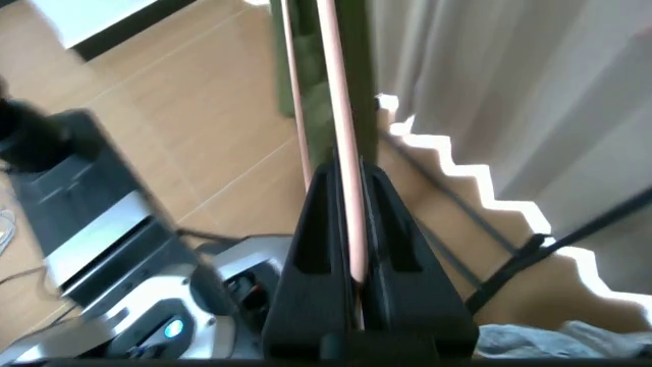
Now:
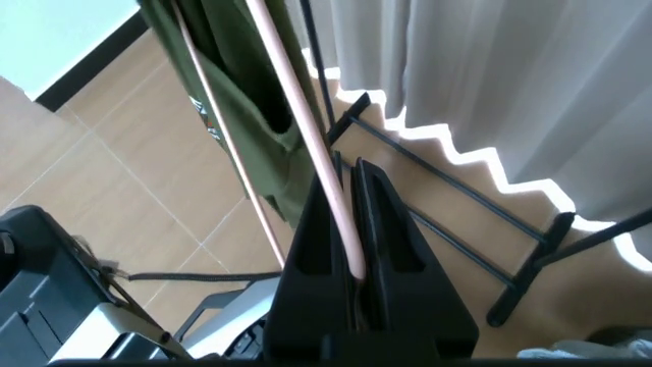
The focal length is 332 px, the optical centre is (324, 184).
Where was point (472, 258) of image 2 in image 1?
[448, 260]
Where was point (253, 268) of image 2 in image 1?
[246, 234]
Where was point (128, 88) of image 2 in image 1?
[162, 52]
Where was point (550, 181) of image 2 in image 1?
[532, 204]
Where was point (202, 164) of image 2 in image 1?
[217, 133]
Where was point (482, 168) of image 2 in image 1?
[471, 182]
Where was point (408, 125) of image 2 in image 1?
[412, 132]
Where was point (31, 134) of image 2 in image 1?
[62, 76]
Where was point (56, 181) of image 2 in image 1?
hidden
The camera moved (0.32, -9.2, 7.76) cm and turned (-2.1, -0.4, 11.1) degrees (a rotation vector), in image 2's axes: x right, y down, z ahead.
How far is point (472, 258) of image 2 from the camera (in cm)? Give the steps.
Same point in image 1: (448, 260)
Lens distortion: small
Corrected for the turn = (448, 260) rotated by (2.1, 0.4, -11.1) degrees = (461, 222)
Shift in y = 222 − 258 = -36 px
Pixels from centre = 222 − 184 = 38 px
Depth = (focal length × move down − pixels from centre × move ahead) / shift = (332 × (-9.2) − 38 × 7.76) / (-36) = (-3054.4 − 294.88) / (-36) = -3349.28 / (-36) = 93.0 cm
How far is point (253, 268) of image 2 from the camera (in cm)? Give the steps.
Same point in image 1: (246, 234)
Lens distortion: small
Corrected for the turn = (246, 234) rotated by (2.1, 0.4, -11.1) degrees = (259, 235)
Shift in y = 235 − 268 = -33 px
Pixels from centre = 235 − 184 = 51 px
Depth = (focal length × move down − pixels from centre × move ahead) / shift = (332 × (-9.2) − 51 × 7.76) / (-33) = (-3054.4 − 395.76) / (-33) = -3450.16 / (-33) = 104.6 cm
